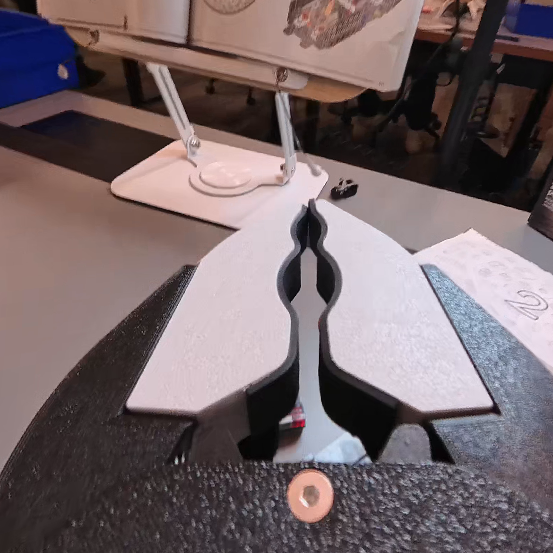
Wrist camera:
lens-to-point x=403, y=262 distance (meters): 0.095
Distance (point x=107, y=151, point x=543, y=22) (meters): 1.576
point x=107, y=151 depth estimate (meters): 0.509
